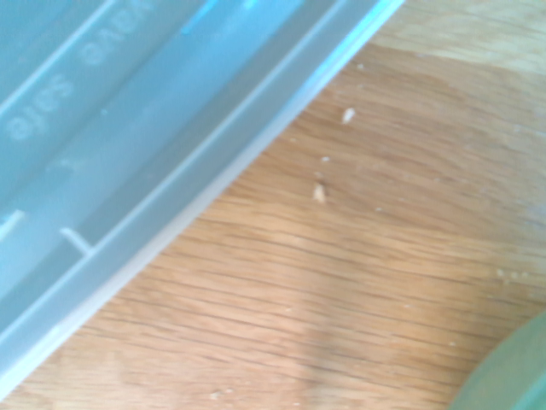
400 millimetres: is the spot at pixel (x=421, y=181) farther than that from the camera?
No.
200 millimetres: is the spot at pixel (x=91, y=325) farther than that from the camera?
No.
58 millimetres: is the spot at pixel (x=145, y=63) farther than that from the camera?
Yes.
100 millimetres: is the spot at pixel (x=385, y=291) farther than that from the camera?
Yes.
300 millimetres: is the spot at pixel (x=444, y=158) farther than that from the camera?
No.
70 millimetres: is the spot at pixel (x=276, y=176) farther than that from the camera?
Yes.
